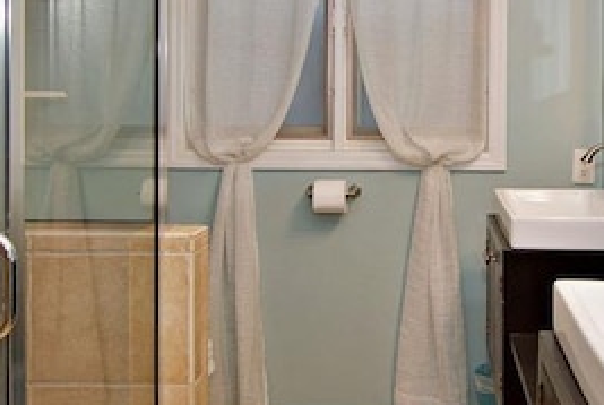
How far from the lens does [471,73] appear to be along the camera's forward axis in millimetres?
2552

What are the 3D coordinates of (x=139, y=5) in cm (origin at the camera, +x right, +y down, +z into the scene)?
(-41, -51, 194)

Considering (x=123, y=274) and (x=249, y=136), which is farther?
(x=249, y=136)

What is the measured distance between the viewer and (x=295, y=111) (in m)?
2.79

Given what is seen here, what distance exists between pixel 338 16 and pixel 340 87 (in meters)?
0.26

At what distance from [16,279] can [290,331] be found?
1441mm

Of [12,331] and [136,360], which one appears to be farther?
[136,360]

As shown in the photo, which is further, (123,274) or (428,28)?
(428,28)

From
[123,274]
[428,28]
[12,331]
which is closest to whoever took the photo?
[12,331]

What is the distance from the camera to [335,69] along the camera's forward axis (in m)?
2.68

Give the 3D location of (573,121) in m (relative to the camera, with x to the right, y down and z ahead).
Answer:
(0.99, -0.29, 2.57)

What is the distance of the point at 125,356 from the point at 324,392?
44.0 inches

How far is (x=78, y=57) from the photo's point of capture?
5.86ft

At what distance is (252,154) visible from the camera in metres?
2.72

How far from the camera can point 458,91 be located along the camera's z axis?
256 cm

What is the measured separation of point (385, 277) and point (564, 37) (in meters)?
1.10

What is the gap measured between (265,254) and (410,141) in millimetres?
682

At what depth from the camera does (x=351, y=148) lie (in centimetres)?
271

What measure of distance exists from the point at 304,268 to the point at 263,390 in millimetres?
449

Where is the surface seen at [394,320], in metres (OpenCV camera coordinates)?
(0.35, 0.43, 2.77)

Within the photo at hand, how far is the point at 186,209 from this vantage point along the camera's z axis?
113 inches

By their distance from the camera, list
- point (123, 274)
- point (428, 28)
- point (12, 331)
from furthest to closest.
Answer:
point (428, 28)
point (123, 274)
point (12, 331)

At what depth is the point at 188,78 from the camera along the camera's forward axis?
2757 mm
